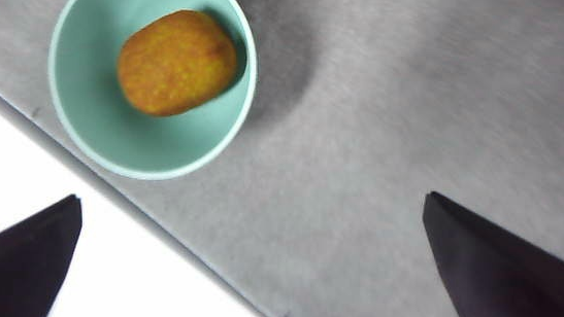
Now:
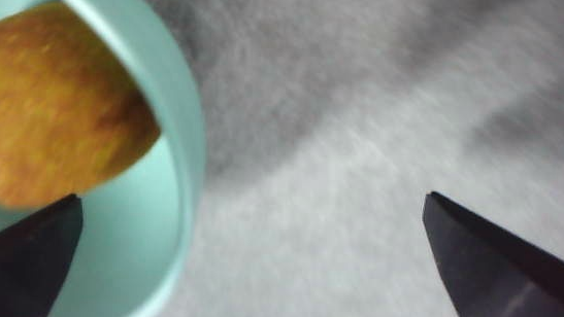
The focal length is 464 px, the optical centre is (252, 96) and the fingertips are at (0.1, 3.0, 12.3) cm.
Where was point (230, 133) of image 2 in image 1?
[265, 89]
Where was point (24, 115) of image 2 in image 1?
[175, 48]
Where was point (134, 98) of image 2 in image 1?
[223, 46]
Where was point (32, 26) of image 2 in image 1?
[180, 14]
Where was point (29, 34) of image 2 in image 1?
[182, 14]
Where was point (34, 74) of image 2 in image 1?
[182, 28]
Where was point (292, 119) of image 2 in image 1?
[299, 76]
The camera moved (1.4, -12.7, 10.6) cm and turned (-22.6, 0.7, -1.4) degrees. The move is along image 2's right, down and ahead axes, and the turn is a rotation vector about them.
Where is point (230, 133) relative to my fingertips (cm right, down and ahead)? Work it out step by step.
Same point in image 1: (265, 89)
Lens distortion: small
With the camera's turn undone = (265, 89) rotated by (22.6, -0.7, 1.4) degrees = (263, -105)
Parallax in y = -105 − 133 = -238 px
Pixels from centre = -105 − 96 = -201 px
Depth = (focal length × move down − pixels from centre × move ahead) / parallax = (464 × (-12.7) − (-201) × 10.6) / (-238) = (-5892.8 − (-2130.6)) / (-238) = -3762.2 / (-238) = 15.8 cm
Right of the camera = (x − centre x) × depth / focal length = (230 − 252) × 15.8 / 464 = -0.7 cm
Down from the camera = (y − centre y) × depth / focal length = (133 − 96) × 15.8 / 464 = 1.3 cm
From the fingertips = (right, down, depth) − fingertips = (-0.7, 1.3, 15.8) − (0.1, 3.0, 12.3) = (-0.8, -1.7, 3.5) cm
Between the fingers? no
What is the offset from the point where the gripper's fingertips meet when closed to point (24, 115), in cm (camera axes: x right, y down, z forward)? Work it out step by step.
Same point in image 1: (175, 48)
Lens distortion: small
With the camera's turn undone = (175, 48) rotated by (22.6, -0.7, 1.4) degrees = (162, -159)
Parallax in y = -159 − 115 = -274 px
Pixels from centre = -159 − 96 = -255 px
Depth = (focal length × move down − pixels from centre × move ahead) / parallax = (464 × (-12.7) − (-255) × 10.6) / (-274) = (-5892.8 − (-2703)) / (-274) = -3189.8 / (-274) = 11.6 cm
Right of the camera = (x − centre x) × depth / focal length = (24 − 252) × 11.6 / 464 = -5.7 cm
Down from the camera = (y − centre y) × depth / focal length = (115 − 96) × 11.6 / 464 = 0.5 cm
From the fingertips = (right, down, depth) − fingertips = (-5.7, 0.5, 11.6) − (0.1, 3.0, 12.3) = (-5.8, -2.5, -0.7) cm
Between the fingers? no
